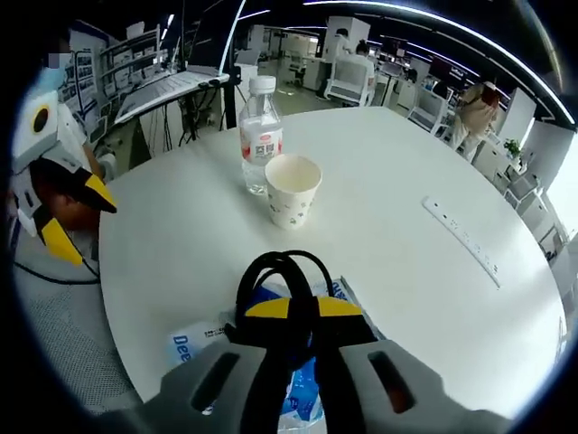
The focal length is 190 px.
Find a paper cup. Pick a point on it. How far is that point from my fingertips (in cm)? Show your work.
Where the fingertips would meet: at (313, 289), depth ≈ 12.8 cm
Paper cup: at (293, 176), depth ≈ 23.2 cm
Forward = object depth − fingertip depth = 23.2 − 12.8 = 10.4 cm
Right of the fingertips ≈ -1.6 cm
Down from the fingertips ≈ -9.8 cm
Distance = √(forward² + right² + down²) = √(10.4² + (-1.6)² + (-9.8)²) = 14.4 cm
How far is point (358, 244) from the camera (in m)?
0.260
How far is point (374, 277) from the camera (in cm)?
22.8
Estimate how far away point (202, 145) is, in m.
0.390
